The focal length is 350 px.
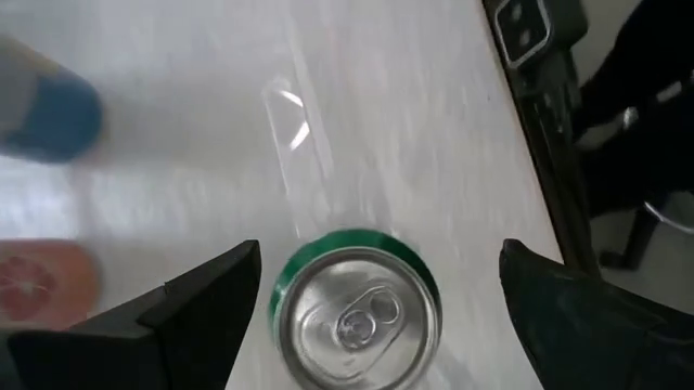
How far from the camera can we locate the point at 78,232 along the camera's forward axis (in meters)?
0.236

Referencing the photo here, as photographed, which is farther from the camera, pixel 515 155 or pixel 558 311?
pixel 515 155

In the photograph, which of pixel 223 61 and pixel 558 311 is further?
pixel 223 61

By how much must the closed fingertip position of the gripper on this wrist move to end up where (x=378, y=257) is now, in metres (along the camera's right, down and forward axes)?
(0.000, 0.001, 0.011)

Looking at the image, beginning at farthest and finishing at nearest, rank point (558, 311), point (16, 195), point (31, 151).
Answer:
point (16, 195)
point (31, 151)
point (558, 311)

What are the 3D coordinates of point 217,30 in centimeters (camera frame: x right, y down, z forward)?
(-9.5, -12.0, 25.0)

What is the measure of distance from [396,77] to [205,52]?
13.7 cm

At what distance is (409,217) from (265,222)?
0.100 meters

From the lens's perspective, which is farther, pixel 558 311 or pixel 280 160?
pixel 280 160

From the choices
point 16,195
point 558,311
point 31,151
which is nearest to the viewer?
point 558,311

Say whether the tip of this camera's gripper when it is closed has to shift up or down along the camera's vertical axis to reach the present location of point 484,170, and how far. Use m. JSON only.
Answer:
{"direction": "up", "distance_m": 0.039}

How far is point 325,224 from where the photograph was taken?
243 millimetres

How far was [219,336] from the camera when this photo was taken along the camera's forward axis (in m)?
0.080

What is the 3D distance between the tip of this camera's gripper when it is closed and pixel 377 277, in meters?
0.013

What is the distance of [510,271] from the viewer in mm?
96

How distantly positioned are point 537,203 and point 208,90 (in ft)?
0.813

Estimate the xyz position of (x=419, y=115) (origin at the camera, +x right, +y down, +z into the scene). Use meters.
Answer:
(0.050, -0.059, 0.251)

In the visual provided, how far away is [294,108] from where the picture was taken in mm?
248

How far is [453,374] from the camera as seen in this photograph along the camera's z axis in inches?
9.46

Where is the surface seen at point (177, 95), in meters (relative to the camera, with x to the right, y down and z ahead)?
(-0.121, -0.072, 0.245)

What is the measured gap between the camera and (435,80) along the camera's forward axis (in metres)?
0.254

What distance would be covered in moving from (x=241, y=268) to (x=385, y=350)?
58mm

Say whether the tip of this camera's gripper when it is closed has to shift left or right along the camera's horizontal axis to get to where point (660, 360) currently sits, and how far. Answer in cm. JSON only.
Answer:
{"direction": "right", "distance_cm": 4.0}

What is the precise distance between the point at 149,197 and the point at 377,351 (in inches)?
7.82

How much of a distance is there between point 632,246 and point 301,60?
274 millimetres

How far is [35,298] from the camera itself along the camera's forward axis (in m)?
0.195

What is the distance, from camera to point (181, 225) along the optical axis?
23.9cm
